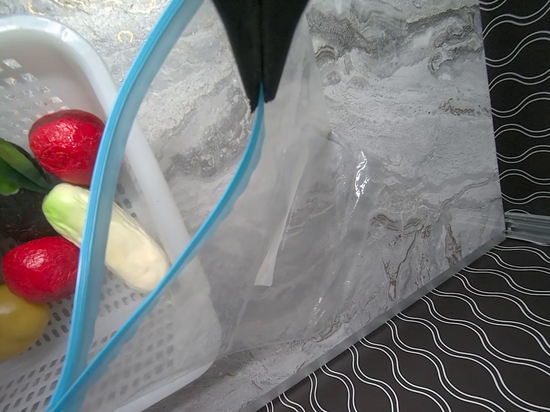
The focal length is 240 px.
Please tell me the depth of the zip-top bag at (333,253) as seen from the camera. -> 35.0 centimetres
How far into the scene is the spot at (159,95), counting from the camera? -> 25.2 centimetres
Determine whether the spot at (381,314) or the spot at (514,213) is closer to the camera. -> The spot at (381,314)
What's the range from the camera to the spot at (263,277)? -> 31.7 centimetres
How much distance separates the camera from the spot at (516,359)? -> 32.2 centimetres
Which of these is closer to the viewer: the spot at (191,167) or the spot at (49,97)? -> The spot at (49,97)
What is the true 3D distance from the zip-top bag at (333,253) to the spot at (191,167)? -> 22.6 centimetres
